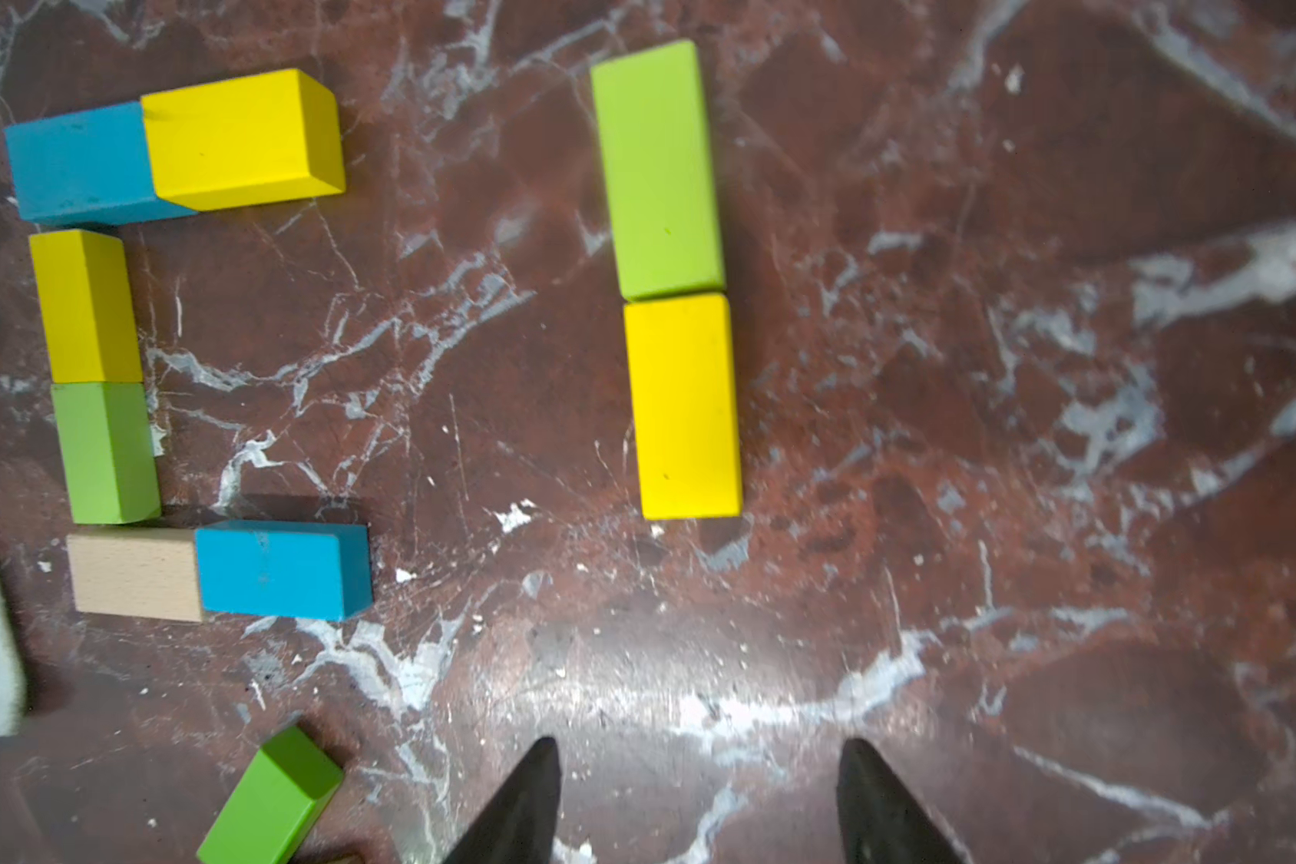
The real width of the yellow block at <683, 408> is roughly 3 centimetres.
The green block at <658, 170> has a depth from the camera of 15 centimetres.
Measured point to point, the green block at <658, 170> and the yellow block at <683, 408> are 6 centimetres apart.
